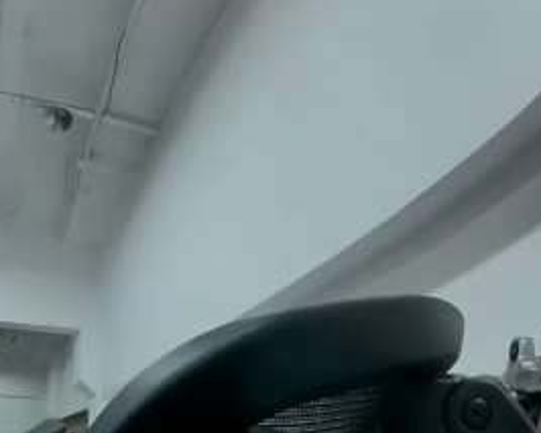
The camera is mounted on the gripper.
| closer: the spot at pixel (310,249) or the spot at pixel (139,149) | The spot at pixel (310,249) |
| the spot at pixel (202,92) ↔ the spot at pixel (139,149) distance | 0.8 metres |
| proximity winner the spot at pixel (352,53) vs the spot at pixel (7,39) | The spot at pixel (352,53) |
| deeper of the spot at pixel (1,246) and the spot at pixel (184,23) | The spot at pixel (1,246) |
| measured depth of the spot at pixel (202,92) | 1.8 metres |
